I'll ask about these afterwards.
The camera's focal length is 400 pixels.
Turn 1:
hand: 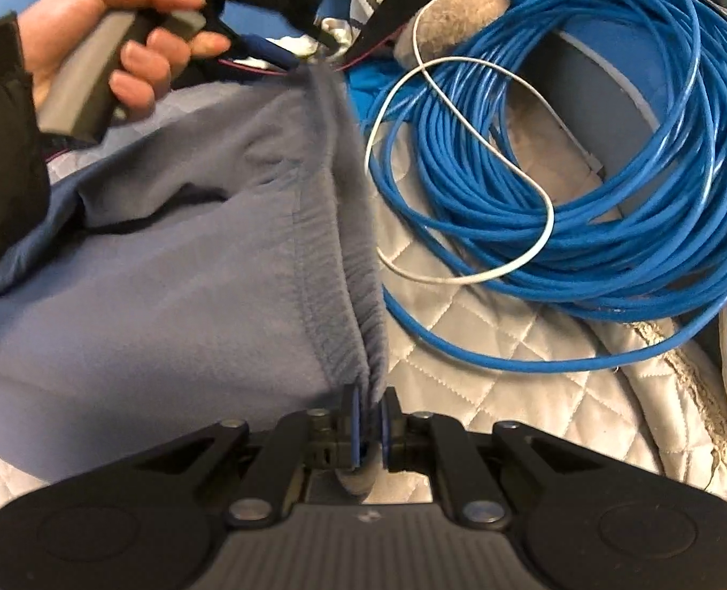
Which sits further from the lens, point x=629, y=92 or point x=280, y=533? point x=629, y=92
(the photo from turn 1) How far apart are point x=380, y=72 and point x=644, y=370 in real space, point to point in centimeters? 35.2 cm
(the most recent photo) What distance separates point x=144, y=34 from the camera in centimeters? 15.3 cm
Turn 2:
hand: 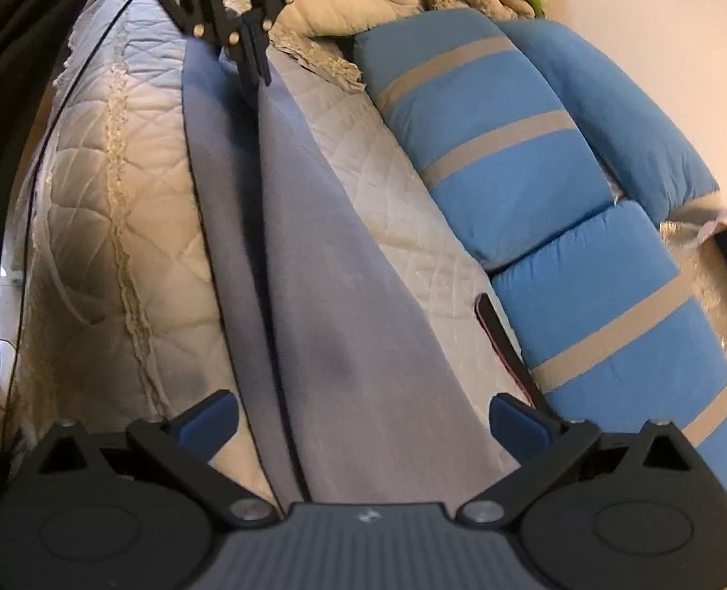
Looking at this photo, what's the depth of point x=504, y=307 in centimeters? 61.5 cm
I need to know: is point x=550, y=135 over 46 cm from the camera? yes
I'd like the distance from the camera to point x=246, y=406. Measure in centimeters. 18.4 cm
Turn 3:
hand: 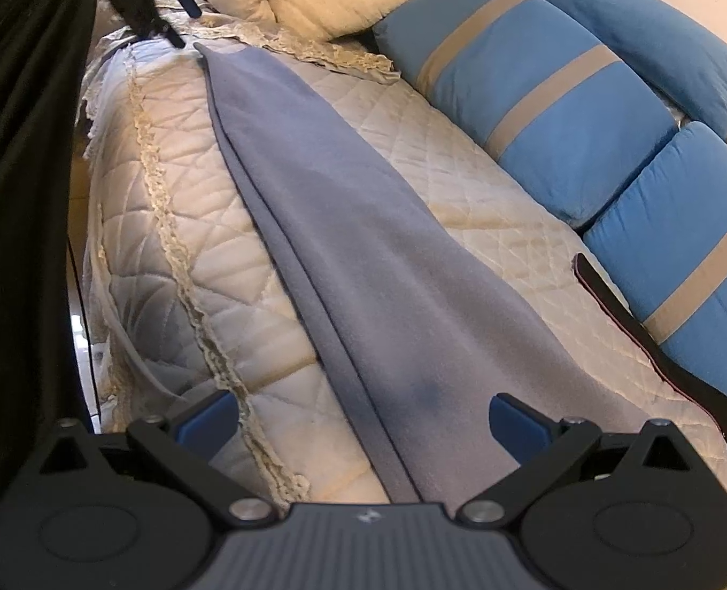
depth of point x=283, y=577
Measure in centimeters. 4.1 cm
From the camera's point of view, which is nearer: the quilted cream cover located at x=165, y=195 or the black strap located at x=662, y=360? the quilted cream cover
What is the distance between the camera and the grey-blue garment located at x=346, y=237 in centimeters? 23.4 cm
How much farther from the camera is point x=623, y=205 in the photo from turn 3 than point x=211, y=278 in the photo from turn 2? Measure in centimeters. 29.3 cm
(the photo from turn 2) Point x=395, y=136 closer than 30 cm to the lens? no
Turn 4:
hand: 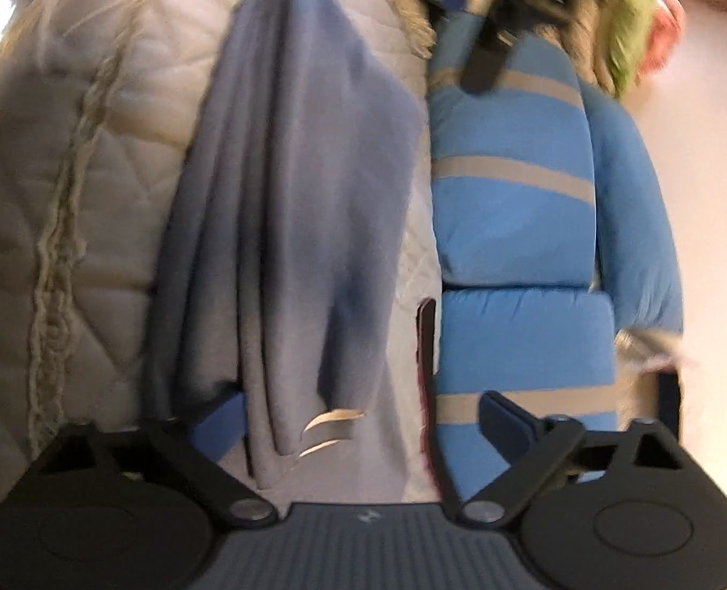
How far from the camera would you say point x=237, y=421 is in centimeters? 12.2 cm
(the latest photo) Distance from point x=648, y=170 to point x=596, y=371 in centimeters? 55.8 cm
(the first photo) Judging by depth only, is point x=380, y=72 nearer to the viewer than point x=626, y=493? no
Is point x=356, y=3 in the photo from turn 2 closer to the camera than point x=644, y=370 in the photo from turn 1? no
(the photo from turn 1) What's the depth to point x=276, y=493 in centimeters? 6.0 cm
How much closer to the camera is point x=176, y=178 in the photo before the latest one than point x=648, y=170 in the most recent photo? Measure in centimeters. 50.5 cm
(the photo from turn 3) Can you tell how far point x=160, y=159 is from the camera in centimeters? 25.1 cm
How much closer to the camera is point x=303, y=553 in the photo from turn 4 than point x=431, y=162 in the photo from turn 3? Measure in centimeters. 43.0 cm
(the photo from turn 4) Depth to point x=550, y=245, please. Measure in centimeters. 62.7 cm
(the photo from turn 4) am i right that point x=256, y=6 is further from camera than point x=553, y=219 no
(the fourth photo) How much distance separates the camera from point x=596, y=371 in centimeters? 56.6 cm
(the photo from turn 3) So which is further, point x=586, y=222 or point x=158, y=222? point x=586, y=222
